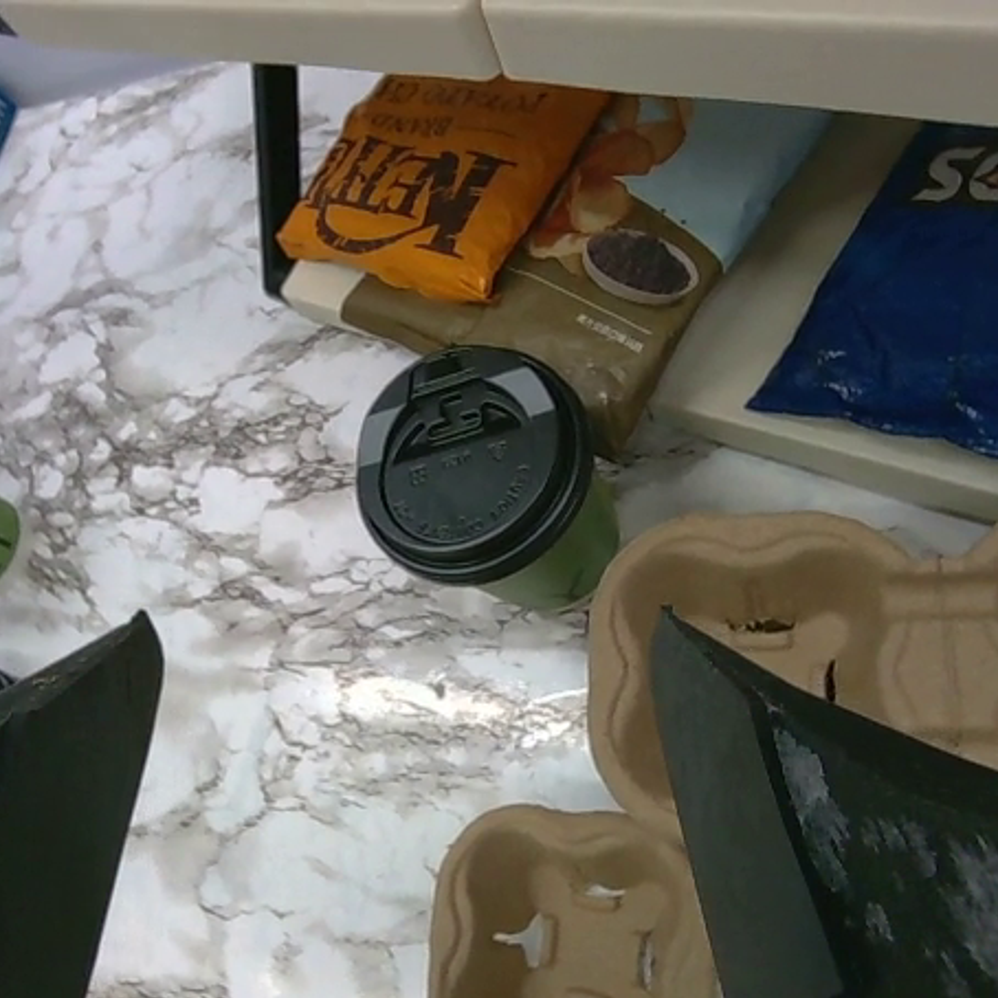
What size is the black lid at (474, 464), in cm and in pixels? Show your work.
Real size ≈ 8.4 cm
Edge pixels: (474, 348), (474, 583)
Apparent size = 583 − 348 = 235 px
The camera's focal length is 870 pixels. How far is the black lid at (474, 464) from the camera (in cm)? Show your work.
Depth = focal length × real size ÷ apparent size = 870 × 8.4 ÷ 235 = 31.1 cm
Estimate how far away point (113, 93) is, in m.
0.71
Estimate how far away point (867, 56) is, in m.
0.16
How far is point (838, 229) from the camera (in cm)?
36.3
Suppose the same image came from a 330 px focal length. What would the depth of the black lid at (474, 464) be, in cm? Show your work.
Depth = focal length × real size ÷ apparent size = 330 × 8.4 ÷ 235 = 11.8 cm
